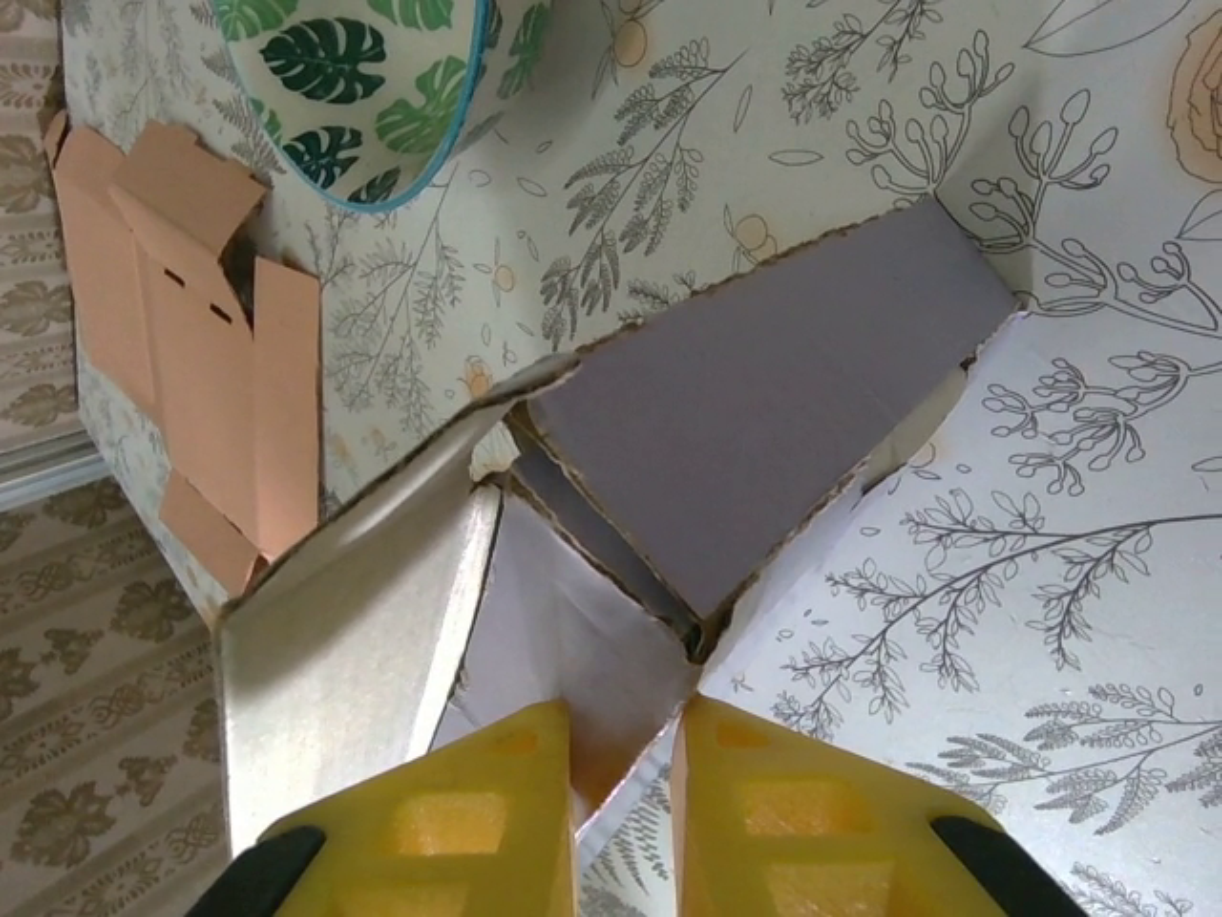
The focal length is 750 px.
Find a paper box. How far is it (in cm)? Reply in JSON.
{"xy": [451, 602], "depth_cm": 9.3}
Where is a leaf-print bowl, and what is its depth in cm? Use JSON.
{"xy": [367, 90], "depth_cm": 23.2}
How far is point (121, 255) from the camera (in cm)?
45.4
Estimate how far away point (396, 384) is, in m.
0.330
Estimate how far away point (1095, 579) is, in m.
0.169
